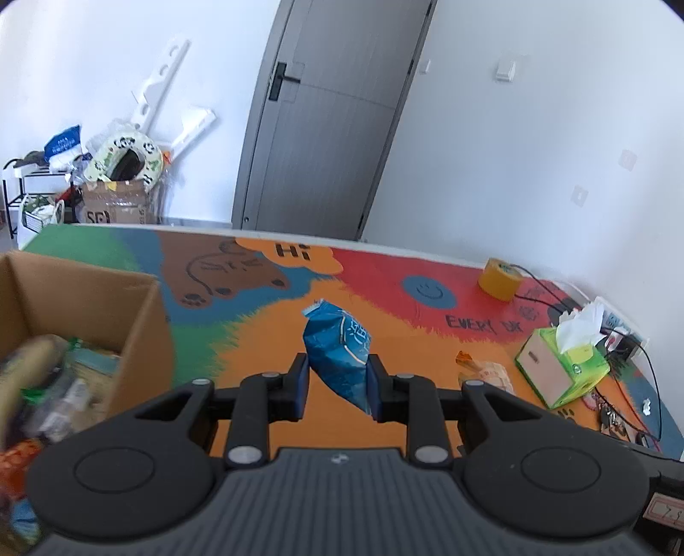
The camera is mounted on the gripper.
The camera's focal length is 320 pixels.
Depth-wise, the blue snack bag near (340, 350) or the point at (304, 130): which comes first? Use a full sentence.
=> Of the blue snack bag near (340, 350) and the point at (304, 130), the lower depth value goes to the blue snack bag near (340, 350).
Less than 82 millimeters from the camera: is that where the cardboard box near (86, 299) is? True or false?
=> false
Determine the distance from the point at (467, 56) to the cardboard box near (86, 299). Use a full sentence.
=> Measured in 3D, the distance from the point at (467, 56) to the cardboard box near (86, 299) is 1620 millimeters.
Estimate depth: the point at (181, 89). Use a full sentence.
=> From the lens, the point at (181, 89) is about 1299 millimeters away.
